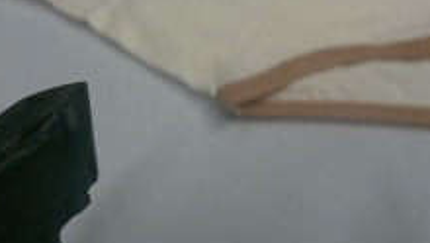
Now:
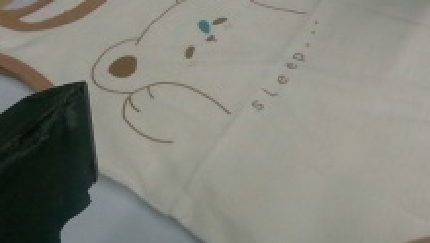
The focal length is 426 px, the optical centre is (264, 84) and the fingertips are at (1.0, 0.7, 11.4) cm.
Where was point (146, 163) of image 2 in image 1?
out of view
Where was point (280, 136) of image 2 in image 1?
out of view
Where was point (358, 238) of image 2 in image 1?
[276, 42]
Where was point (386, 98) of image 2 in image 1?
out of view
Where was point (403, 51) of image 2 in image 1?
out of view
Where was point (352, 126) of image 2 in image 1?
out of view
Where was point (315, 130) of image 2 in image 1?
out of view
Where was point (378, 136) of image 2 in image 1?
out of view
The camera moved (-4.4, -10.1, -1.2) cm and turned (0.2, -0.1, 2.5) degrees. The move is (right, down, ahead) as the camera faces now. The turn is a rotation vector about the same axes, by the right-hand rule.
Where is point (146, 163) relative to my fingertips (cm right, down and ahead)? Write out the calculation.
Match in image 1: out of view, so can't triangulate
Estimated depth ≈ 26.1 cm
Right of the camera = (x - centre x) × depth / focal length = (146 - 264) × 26.1 / 426 = -7.2 cm
Down from the camera = (y - centre y) × depth / focal length = (163 - 84) × 26.1 / 426 = 4.8 cm
Offset = (right, down, depth) - fingertips = (-7.2, 4.8, 26.1) - (1.0, 0.7, 11.4) = (-8.2, 4.1, 14.7) cm
If I closed now, would that point be between the fingertips? no
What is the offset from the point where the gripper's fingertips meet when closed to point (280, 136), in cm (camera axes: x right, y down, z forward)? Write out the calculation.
Match in image 1: out of view, so can't triangulate
Estimated depth ≈ 27.1 cm
Right of the camera = (x - centre x) × depth / focal length = (280 - 264) × 27.1 / 426 = 1.0 cm
Down from the camera = (y - centre y) × depth / focal length = (136 - 84) × 27.1 / 426 = 3.3 cm
Offset = (right, down, depth) - fingertips = (1.0, 3.3, 27.1) - (1.0, 0.7, 11.4) = (0.0, 2.6, 15.7) cm
If I closed now, would that point be between the fingertips? no
